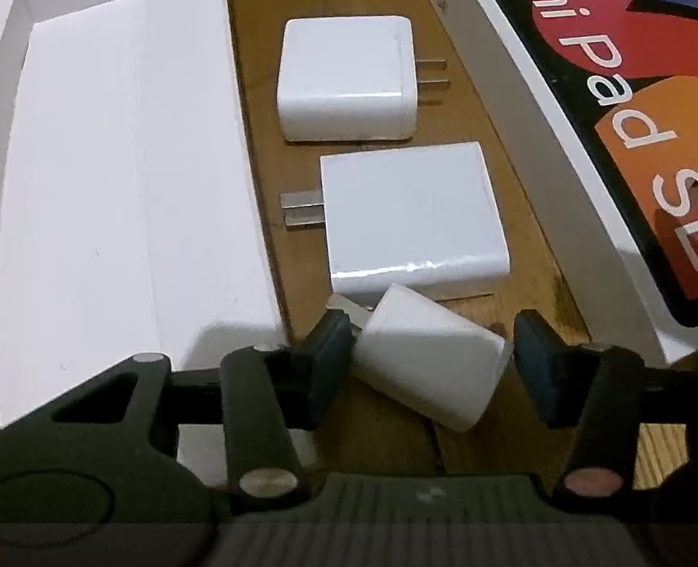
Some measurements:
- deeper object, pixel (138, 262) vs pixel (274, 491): Pixel (138, 262).
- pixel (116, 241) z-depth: 19 cm.
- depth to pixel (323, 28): 20 cm.
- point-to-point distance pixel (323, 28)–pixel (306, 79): 3 cm.
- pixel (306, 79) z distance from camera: 20 cm.
